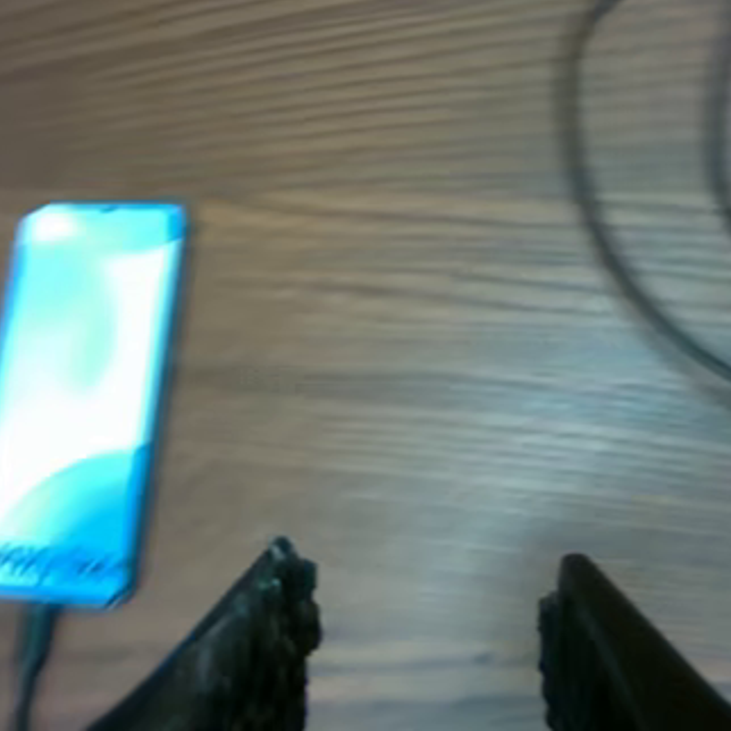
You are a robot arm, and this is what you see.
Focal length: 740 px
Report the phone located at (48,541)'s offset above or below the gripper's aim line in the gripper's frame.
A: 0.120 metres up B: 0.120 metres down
B: 0.120 metres down
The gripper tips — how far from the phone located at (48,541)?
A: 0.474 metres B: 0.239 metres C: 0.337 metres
B: 0.239 metres
